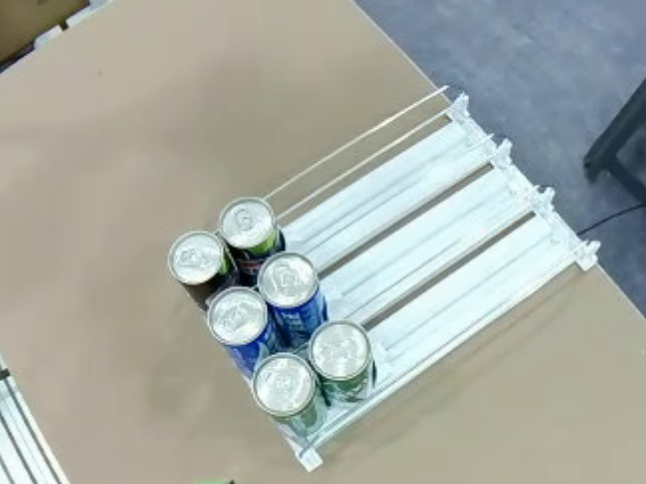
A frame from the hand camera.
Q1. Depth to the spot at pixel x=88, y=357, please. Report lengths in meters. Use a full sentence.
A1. The spot at pixel x=88, y=357 sits 0.749 m from the camera.

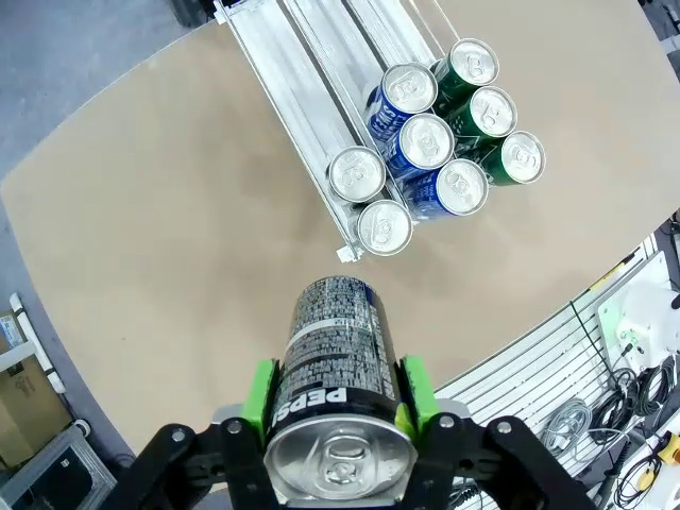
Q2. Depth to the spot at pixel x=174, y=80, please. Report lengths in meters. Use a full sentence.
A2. The spot at pixel x=174, y=80 sits 0.435 m from the camera.

